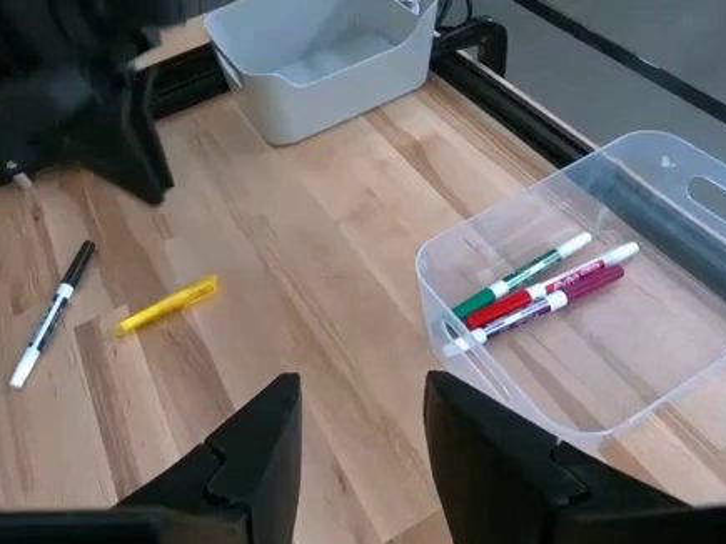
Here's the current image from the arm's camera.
Query: Side offset from my fingertips to the green marker located at (516, 281), in millimetres?
Result: 125 mm to the right
Query: How far away from the viewer does the purple marker located at (605, 276) sit, in millimetres?
Result: 365 mm
Query: Approach-axis distance from fingertips to the green marker located at (516, 281), please. Give it in millimetres.
Result: 258 mm
Query: How far do I need to slide sideways to line up with the purple marker located at (605, 276), in millimetres?
Result: 182 mm to the right
